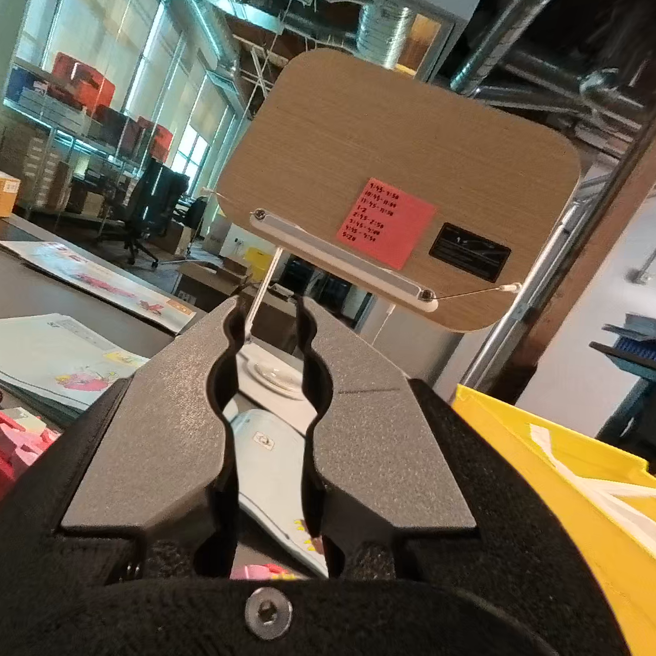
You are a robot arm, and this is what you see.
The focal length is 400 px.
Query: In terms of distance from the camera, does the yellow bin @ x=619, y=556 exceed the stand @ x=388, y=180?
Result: no
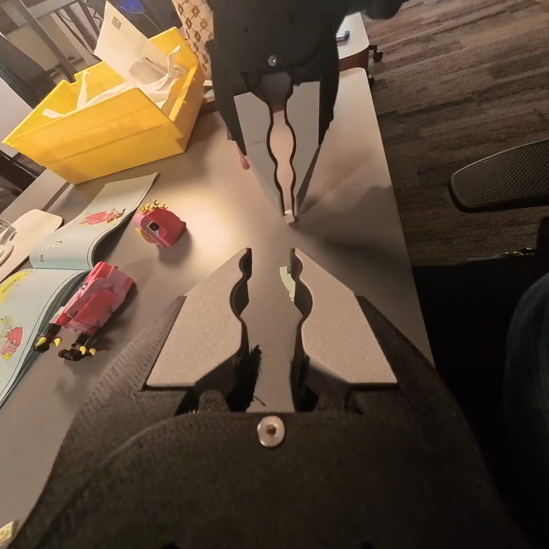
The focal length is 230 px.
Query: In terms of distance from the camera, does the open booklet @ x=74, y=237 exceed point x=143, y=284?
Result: yes
